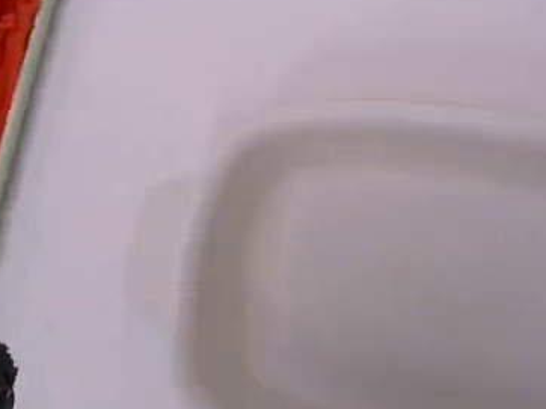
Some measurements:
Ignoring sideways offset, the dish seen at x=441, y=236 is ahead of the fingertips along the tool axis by 0.146 m.
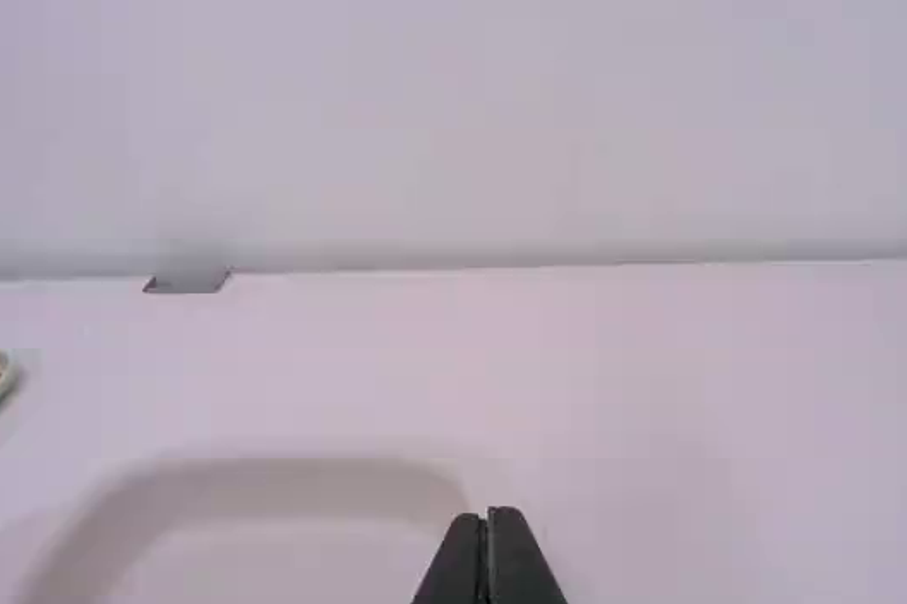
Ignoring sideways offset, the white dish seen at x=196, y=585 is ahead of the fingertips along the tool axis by 0.150 m.
